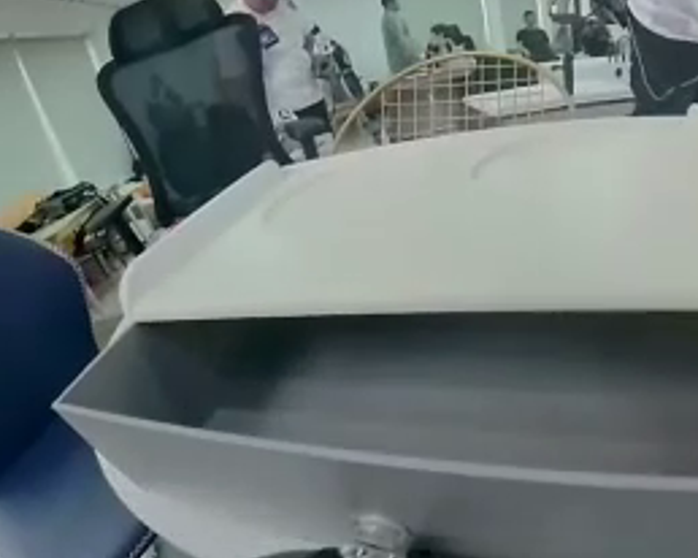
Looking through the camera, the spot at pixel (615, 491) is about 6.3 cm away.
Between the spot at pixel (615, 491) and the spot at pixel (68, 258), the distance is 82.2 cm.
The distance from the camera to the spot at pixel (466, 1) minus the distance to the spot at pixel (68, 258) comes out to 483.2 cm.
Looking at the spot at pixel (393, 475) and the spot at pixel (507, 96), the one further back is the spot at pixel (507, 96).
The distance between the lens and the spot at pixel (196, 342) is 16.5 cm.
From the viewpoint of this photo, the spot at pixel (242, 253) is 15.6 cm away.
